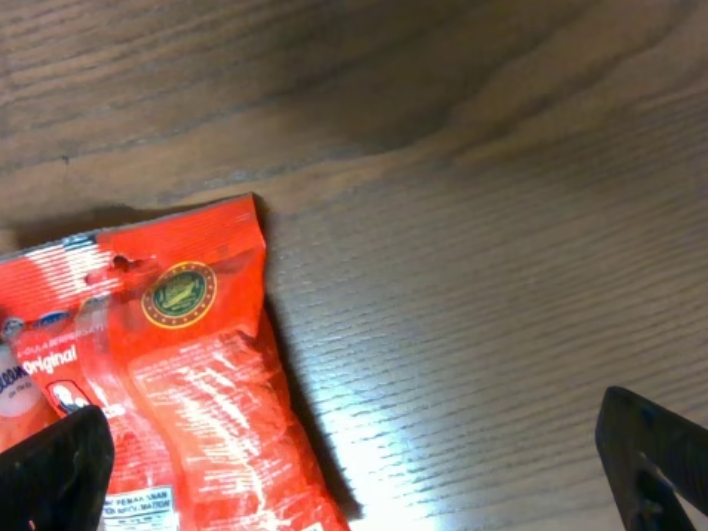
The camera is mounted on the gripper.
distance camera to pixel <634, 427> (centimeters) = 8.5
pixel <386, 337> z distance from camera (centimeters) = 20.9
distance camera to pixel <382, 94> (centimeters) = 19.8
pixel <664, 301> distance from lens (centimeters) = 20.9
